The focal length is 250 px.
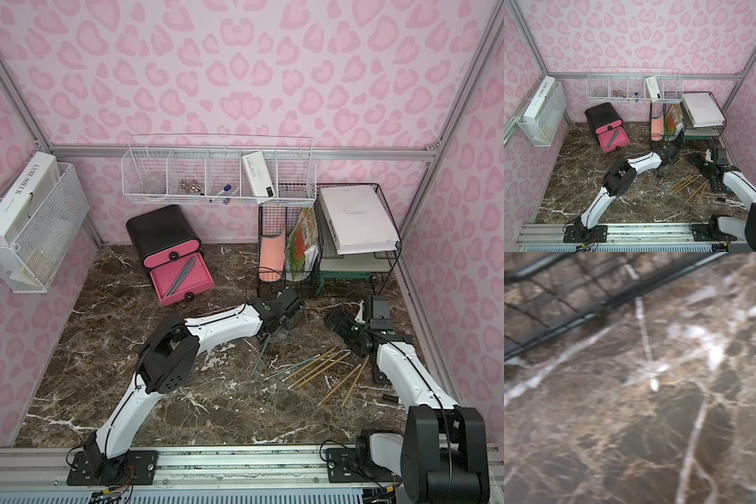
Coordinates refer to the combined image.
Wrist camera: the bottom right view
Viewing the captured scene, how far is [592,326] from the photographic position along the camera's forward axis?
0.110 meters

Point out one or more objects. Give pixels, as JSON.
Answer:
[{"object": "black wire rack", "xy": [509, 276]}]

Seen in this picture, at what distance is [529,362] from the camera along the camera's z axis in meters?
0.117

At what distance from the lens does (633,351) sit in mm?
104

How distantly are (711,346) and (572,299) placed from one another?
2.36 inches

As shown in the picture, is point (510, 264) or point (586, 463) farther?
point (510, 264)

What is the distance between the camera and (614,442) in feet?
0.333

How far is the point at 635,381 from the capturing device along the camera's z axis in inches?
4.01

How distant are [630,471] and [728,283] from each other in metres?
0.078

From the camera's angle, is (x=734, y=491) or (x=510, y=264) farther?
(x=510, y=264)

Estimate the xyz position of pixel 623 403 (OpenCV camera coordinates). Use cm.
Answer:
(-0.2, 1.0, 10.2)

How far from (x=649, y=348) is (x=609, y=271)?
3.4 cm

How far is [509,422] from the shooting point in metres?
0.117

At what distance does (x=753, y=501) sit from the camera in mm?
82

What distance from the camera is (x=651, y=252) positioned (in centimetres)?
10.5

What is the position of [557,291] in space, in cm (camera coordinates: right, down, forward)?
(-2.8, -3.3, 11.6)

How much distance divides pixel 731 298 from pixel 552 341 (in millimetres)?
74
